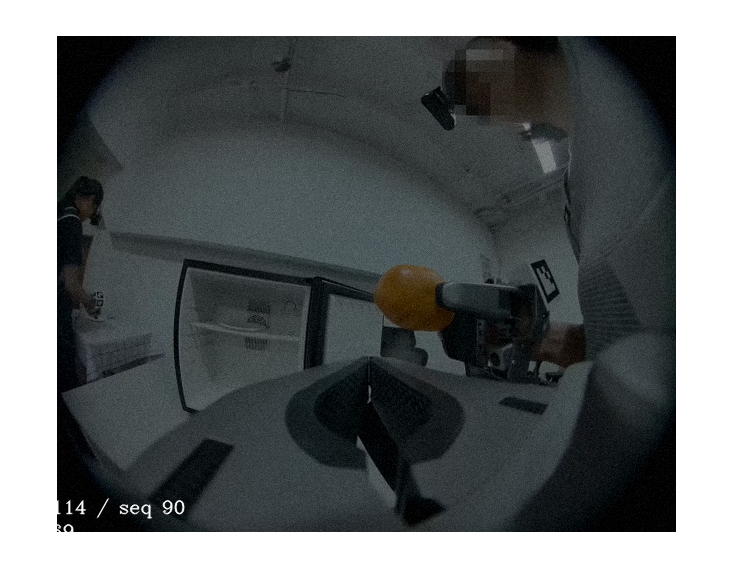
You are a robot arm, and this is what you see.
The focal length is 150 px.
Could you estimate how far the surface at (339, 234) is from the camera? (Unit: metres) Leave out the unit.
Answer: 1.067
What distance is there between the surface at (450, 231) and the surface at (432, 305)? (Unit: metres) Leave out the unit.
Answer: 1.941
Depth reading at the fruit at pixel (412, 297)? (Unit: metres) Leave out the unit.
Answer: 0.138
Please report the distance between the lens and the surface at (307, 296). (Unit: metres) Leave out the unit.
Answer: 0.390
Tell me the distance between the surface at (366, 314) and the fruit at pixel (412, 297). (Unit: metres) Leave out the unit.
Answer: 0.421
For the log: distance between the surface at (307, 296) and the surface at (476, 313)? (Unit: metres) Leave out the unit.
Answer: 0.385
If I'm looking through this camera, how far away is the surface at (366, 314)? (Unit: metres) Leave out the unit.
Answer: 0.543
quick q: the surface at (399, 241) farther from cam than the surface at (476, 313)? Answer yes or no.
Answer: yes
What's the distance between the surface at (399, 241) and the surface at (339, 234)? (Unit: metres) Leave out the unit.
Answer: 0.551
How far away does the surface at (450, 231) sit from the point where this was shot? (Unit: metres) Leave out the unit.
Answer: 1.655
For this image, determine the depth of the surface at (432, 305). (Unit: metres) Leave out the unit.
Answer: 0.134
